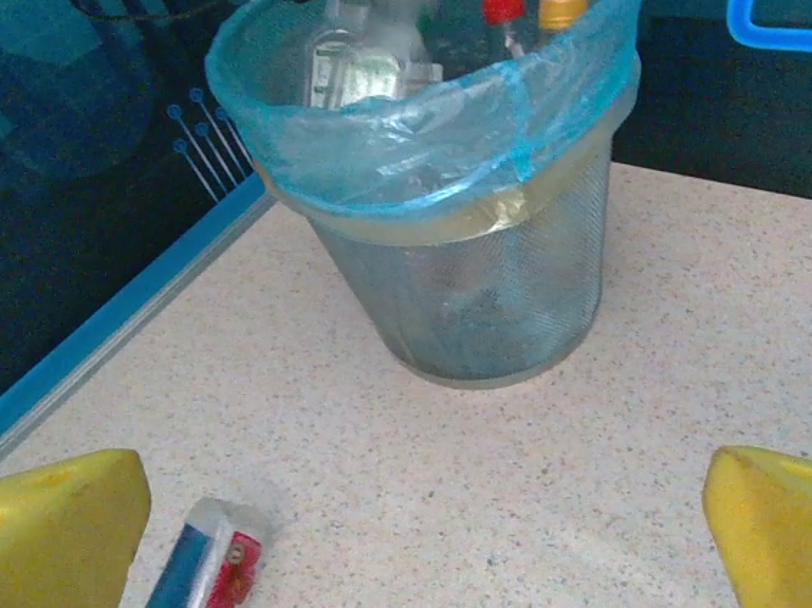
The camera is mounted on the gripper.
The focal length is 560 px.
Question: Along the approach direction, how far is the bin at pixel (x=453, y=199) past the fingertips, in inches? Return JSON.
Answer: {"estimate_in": 8}

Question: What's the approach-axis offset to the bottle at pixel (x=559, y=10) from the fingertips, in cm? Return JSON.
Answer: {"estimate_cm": 31}

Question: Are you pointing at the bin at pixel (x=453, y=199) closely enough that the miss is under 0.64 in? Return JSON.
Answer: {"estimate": false}

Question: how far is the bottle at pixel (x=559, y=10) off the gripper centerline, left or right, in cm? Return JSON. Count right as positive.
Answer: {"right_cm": 9}

